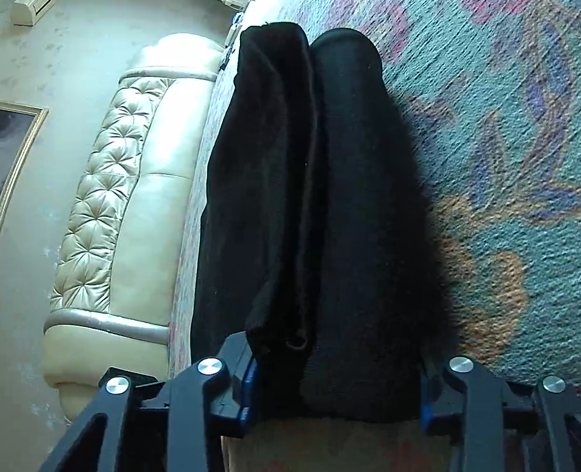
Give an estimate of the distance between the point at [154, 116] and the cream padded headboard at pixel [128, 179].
around 36.2 centimeters
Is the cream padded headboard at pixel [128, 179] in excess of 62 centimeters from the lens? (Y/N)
Y
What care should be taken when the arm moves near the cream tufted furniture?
Avoid bumping or scratching it
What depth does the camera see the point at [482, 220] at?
around 9.4 centimeters
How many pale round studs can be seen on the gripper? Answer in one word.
Four
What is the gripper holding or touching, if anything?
A dark folded piece of fabric
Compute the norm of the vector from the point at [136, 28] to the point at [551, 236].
around 261.2 centimeters
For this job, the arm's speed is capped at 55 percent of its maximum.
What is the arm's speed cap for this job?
The arm's speed is capped at 55 percent of its maximum.
